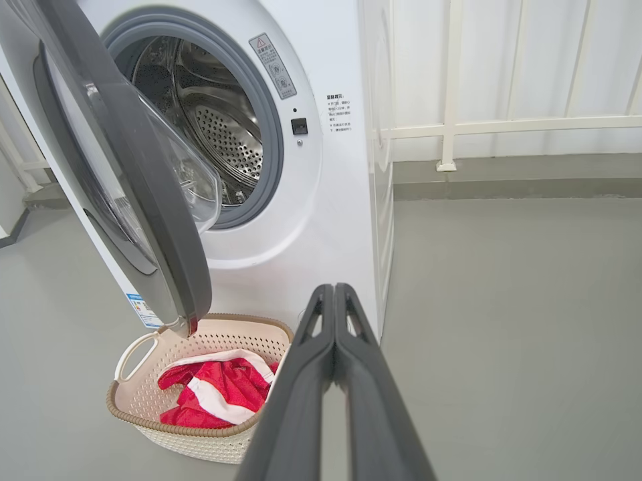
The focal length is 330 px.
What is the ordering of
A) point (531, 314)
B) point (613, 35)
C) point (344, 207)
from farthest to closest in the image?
1. point (613, 35)
2. point (531, 314)
3. point (344, 207)

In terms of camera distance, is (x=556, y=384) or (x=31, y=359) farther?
(x=31, y=359)

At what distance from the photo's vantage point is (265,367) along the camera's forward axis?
60.2 centimetres

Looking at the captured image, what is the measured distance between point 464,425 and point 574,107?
121.2 centimetres

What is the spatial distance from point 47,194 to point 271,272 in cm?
185.2

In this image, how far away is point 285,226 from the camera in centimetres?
58.2

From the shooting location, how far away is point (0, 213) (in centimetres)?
154.8

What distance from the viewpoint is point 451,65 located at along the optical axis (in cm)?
116.9

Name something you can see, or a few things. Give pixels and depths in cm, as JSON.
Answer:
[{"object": "drum", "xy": [217, 126], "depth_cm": 88.9}]

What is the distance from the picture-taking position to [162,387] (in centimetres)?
61.5

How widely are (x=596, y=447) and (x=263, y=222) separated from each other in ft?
2.111

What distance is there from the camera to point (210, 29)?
1.489ft

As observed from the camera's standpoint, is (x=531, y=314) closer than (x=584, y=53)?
Yes

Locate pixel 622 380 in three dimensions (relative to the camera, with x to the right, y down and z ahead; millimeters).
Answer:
(538, 249, 546)

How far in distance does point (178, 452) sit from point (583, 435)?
668 mm

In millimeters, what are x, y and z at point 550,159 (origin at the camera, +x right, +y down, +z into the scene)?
(873, -308, 1260)

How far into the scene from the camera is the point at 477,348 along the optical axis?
0.662 metres

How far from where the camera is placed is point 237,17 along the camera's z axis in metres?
0.438
